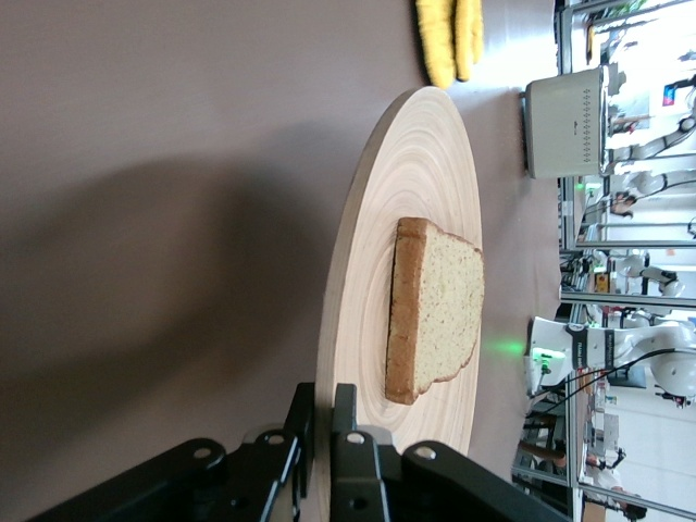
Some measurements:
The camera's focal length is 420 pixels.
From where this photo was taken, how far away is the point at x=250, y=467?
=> Roughly 0.103 metres from the viewpoint.
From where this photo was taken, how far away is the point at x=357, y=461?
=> Roughly 0.107 metres from the viewpoint.
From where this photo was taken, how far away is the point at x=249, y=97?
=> Roughly 0.289 metres from the viewpoint.
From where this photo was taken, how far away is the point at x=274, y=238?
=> Roughly 0.311 metres from the viewpoint.
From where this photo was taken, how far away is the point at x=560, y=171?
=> Roughly 1.041 metres from the viewpoint.
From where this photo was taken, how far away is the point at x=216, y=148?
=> Roughly 0.266 metres from the viewpoint.
